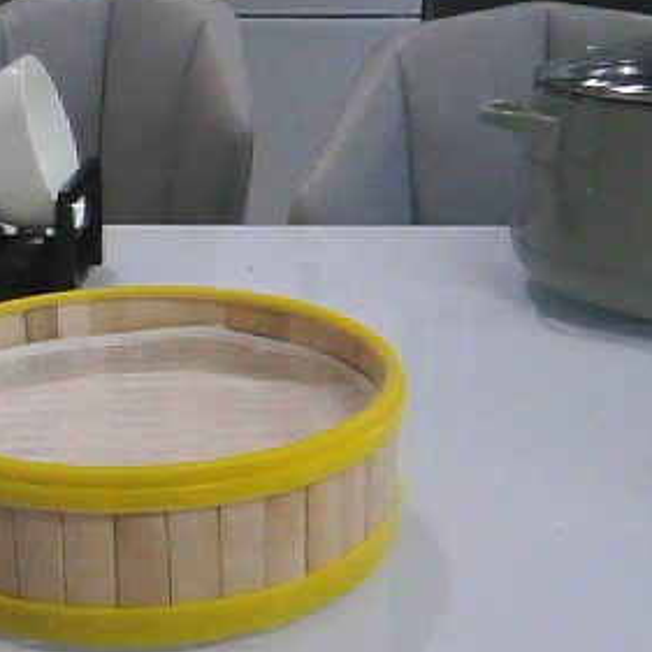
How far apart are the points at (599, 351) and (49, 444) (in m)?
0.364
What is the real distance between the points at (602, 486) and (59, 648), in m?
0.266
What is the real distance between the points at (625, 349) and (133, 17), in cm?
108.6
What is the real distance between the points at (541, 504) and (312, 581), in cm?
14.3
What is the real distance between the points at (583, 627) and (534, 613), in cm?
1.9
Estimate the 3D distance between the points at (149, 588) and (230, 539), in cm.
3.2
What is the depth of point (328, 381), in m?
0.535
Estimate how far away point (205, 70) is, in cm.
148.6
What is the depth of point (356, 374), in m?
0.518
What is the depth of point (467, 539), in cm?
47.7
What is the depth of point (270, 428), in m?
0.508
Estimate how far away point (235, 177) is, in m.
1.423
